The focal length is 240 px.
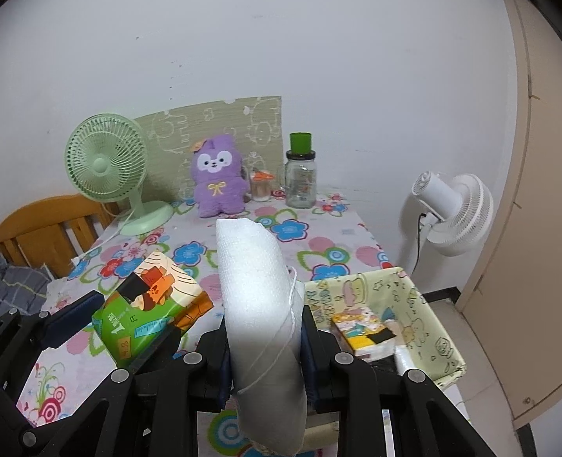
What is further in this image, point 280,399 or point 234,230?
point 234,230

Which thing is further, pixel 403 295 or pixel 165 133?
pixel 165 133

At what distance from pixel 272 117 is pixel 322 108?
0.481 ft

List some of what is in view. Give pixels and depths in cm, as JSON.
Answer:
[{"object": "pale yellow fabric basket", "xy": [430, 317], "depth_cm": 20.3}, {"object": "white floor fan", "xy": [454, 215], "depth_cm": 61.3}, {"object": "small tissue pack", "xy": [363, 332], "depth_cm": 22.5}, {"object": "white padded pack", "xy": [258, 297], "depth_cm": 8.9}]

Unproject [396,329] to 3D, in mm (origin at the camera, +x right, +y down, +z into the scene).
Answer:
(137, 114, 241)

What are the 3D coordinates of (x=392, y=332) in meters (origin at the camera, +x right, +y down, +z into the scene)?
(0.119, 0.106, 0.216)

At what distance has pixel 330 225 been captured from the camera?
21.57 inches

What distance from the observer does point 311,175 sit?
0.586 metres

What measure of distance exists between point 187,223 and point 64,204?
0.536 metres

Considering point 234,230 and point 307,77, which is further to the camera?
point 307,77

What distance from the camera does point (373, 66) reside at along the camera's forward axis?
0.566m

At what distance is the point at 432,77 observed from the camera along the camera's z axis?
22.64 inches

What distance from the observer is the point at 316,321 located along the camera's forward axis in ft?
0.900

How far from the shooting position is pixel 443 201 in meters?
0.612

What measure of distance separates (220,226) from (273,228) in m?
0.435

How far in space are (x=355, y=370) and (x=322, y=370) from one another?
0.037 ft

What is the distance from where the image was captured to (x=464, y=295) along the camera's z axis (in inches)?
42.37

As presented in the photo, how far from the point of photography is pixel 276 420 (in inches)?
3.00
